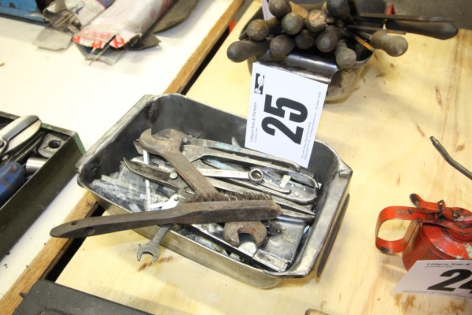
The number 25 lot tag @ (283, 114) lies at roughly 81 centimeters from the camera.
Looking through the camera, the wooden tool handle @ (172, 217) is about 71 centimeters away.
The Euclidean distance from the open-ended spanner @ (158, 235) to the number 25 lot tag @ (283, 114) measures 25 centimeters.
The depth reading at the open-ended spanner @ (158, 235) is 72 centimeters.
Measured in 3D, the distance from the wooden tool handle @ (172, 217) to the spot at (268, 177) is 19 centimeters.
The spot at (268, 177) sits 84 centimeters from the camera.
